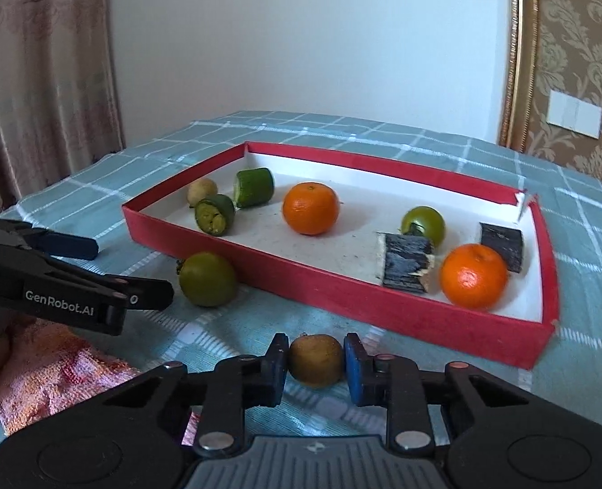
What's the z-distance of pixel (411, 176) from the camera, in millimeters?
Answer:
307 millimeters
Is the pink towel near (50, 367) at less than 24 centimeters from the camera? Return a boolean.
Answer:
true
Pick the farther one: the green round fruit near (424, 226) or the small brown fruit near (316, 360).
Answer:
the green round fruit
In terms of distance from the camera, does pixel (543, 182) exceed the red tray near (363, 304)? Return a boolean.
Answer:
true
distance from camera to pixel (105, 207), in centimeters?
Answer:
33.3 centimeters
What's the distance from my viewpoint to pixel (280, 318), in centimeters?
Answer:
18.9 centimeters
